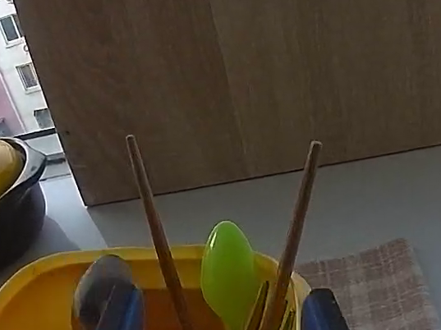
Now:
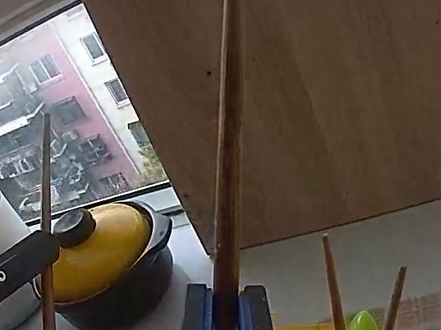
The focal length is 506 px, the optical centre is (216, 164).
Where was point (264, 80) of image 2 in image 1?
[167, 2]
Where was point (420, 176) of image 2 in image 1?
[331, 133]
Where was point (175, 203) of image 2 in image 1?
[56, 148]
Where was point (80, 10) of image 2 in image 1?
out of view
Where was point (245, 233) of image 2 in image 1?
[127, 183]
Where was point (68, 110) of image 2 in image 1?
out of view
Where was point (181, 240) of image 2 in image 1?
[60, 189]
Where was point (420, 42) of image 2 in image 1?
out of view
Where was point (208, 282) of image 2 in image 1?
[82, 234]
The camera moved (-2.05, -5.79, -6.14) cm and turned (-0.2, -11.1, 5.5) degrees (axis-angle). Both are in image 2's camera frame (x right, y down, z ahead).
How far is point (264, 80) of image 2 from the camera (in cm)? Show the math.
Same point in image 1: (167, 2)
Lens distortion: too large to triangulate
Depth ≈ 47.6 cm
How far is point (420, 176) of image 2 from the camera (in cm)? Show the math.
Same point in image 1: (331, 133)
Lens distortion: too large to triangulate
Depth ≈ 49.6 cm
